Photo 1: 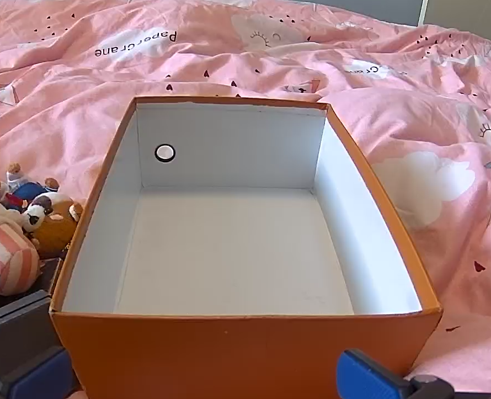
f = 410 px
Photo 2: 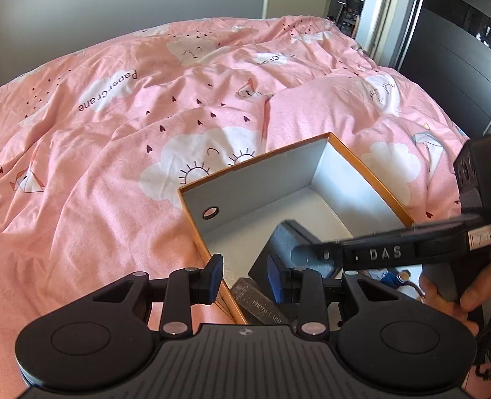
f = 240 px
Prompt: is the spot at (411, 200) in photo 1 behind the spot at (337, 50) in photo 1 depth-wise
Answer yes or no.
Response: No.

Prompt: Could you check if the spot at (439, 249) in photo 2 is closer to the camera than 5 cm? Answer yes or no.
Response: No.

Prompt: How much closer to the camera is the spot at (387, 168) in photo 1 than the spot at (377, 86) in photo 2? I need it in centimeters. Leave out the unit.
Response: 9.9

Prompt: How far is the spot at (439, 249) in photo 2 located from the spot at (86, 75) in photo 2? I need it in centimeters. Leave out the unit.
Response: 74.0

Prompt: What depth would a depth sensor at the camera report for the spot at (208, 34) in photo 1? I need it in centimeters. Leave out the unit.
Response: 85.7

